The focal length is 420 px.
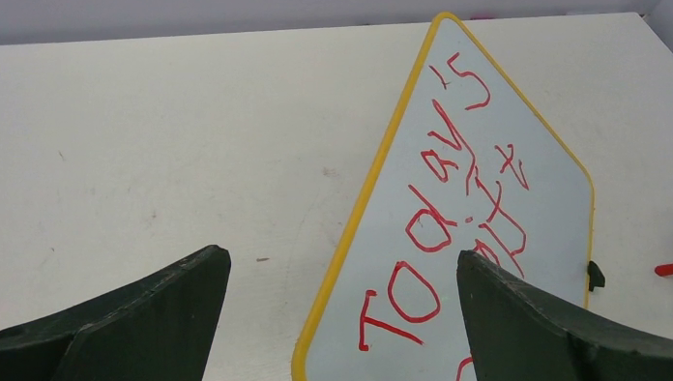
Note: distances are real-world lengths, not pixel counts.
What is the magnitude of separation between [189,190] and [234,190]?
49mm

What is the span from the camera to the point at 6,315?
0.380 m

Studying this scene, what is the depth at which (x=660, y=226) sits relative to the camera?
19.19 inches

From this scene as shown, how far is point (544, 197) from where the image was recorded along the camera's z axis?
40.0 centimetres

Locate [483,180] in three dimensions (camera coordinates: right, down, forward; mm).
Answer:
(125, -8, 349)

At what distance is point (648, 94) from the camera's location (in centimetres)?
61.9

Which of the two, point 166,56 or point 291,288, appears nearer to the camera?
point 291,288

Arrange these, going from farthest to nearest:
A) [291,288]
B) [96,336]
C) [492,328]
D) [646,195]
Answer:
[646,195] > [291,288] > [492,328] > [96,336]

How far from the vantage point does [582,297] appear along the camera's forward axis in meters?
0.395

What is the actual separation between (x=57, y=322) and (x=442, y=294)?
24.5 centimetres

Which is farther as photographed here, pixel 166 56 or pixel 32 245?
pixel 166 56

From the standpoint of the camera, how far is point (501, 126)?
1.268 ft

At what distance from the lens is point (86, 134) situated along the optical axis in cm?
49.5

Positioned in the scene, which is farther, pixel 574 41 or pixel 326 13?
pixel 574 41

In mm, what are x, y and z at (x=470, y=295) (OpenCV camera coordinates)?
(41, 32, 126)

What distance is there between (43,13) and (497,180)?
58.1 centimetres

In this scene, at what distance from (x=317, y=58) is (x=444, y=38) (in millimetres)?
265

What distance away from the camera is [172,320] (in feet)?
0.350

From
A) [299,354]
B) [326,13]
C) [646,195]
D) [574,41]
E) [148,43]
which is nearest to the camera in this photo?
[299,354]

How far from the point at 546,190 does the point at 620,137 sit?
0.255 m

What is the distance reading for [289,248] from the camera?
43.7cm

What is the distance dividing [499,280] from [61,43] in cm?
65.2

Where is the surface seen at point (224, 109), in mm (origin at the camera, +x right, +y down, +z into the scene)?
(-139, -100, 533)
